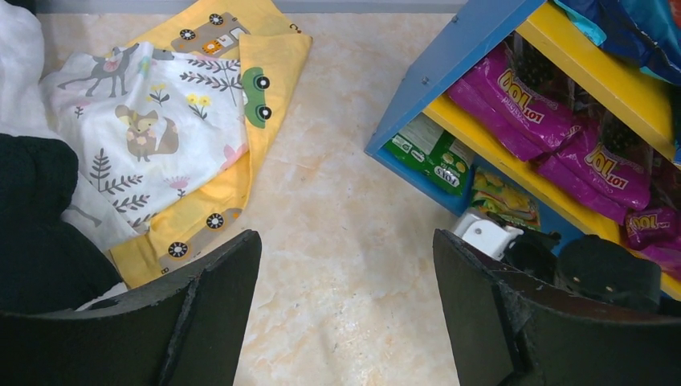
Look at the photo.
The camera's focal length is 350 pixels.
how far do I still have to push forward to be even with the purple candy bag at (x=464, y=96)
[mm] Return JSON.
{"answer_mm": 233}

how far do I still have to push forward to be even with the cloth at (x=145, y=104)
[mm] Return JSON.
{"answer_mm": 240}

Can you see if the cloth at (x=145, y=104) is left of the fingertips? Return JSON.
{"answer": true}

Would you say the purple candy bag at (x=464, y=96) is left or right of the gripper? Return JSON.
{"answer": "right"}

